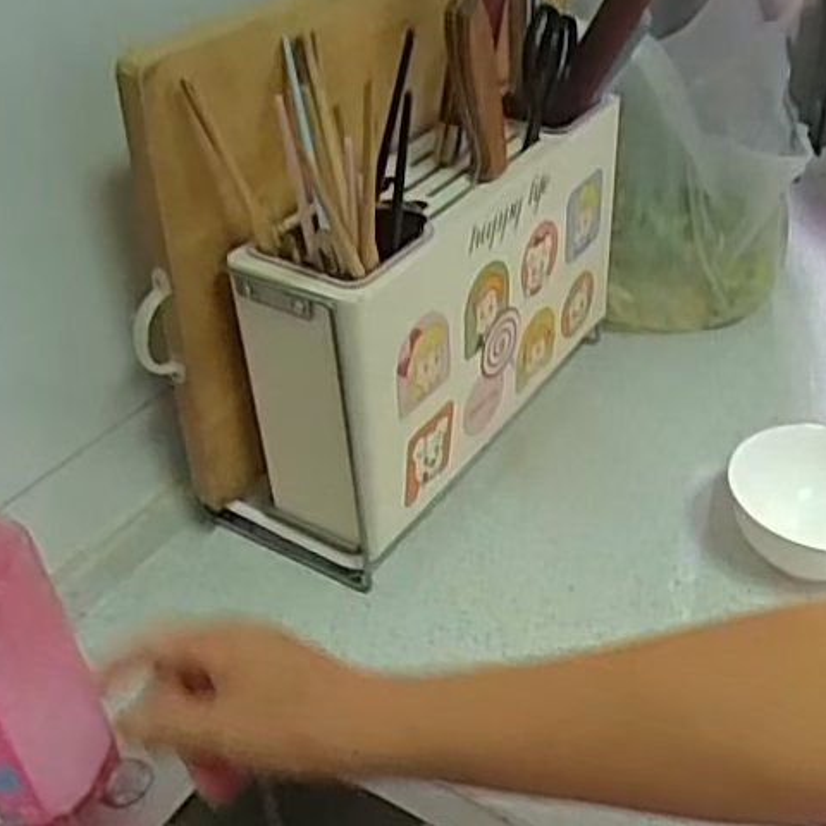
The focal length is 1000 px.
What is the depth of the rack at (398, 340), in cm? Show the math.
Edges: (618, 101), (237, 526)
True span: about 43.0 cm
Apparent span = sqrt((618 - 237)^2 + (526 - 101)^2) = 571 px
Depth = focal length * true span / apparent span = 1000 * 43.0 / 571 = 75.3 cm
